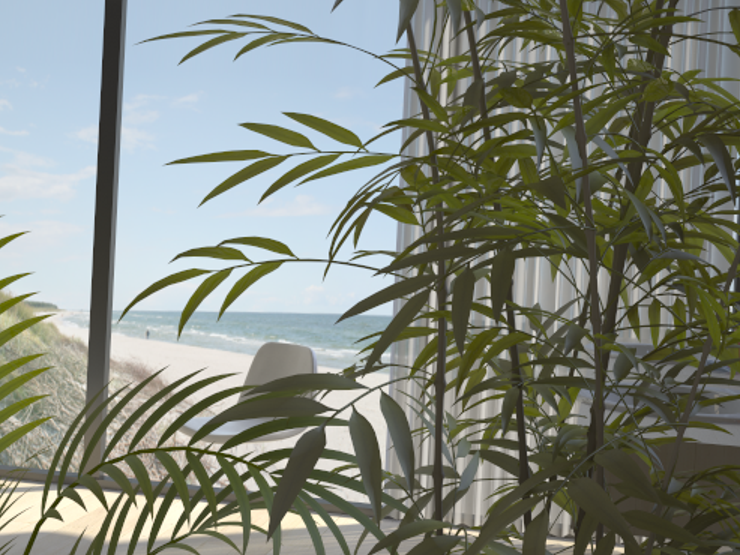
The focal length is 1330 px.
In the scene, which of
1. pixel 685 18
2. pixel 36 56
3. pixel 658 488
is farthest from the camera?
pixel 36 56

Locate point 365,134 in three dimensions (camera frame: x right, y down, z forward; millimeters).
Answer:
(-59, -1673, 15488)

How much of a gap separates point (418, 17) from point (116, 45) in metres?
1.25

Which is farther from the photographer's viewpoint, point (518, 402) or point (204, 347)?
point (204, 347)

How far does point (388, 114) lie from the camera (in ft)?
50.7

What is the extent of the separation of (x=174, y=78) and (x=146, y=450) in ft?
47.0

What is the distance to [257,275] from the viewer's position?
1347mm

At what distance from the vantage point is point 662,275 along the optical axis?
16.0 ft

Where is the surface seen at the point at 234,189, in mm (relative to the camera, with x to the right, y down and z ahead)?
(-1587, -1032, 15494)

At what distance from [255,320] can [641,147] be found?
14347 millimetres

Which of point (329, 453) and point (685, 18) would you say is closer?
point (685, 18)

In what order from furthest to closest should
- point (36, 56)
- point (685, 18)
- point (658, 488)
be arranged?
point (36, 56) > point (658, 488) > point (685, 18)

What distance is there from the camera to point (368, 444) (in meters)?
1.12

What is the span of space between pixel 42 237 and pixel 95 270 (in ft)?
32.9

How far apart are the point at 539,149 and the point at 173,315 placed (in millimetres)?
14535

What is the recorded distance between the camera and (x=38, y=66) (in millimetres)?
14882

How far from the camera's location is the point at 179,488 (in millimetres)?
1301

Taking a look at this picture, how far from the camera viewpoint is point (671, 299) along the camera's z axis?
15.9 ft

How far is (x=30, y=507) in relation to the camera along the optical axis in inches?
195

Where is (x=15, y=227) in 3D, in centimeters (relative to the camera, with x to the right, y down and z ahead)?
(-404, -57, 1488)

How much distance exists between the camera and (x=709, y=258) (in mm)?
4842

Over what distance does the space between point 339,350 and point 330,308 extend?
1.65 feet

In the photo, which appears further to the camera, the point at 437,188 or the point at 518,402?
the point at 518,402
